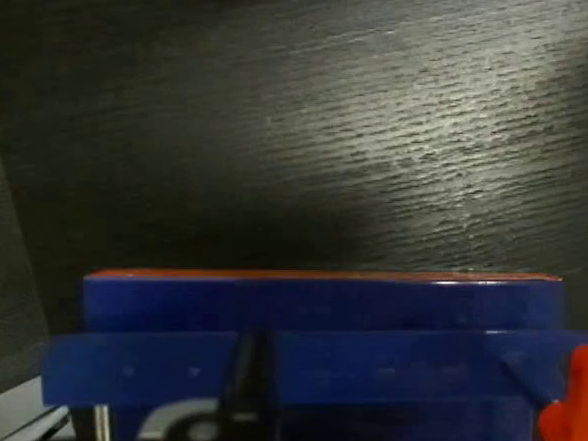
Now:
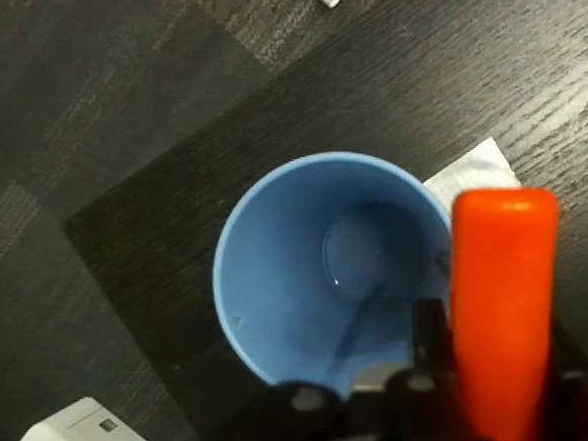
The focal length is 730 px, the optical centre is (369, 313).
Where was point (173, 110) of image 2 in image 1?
out of view
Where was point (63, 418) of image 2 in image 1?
out of view
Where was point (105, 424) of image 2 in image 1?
out of view
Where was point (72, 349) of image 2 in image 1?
out of view
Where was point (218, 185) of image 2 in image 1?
out of view
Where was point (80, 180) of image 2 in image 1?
out of view
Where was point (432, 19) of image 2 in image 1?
out of view
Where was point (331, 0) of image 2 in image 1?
out of view
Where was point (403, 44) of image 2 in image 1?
out of view
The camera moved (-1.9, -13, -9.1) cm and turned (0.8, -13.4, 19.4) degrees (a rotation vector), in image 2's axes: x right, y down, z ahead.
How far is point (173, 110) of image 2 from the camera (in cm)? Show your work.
Same point in image 1: out of view, so can't triangulate
Depth: about 142.4 cm
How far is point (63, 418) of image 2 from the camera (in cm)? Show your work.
Same point in image 1: out of view, so can't triangulate
Depth: about 137.5 cm
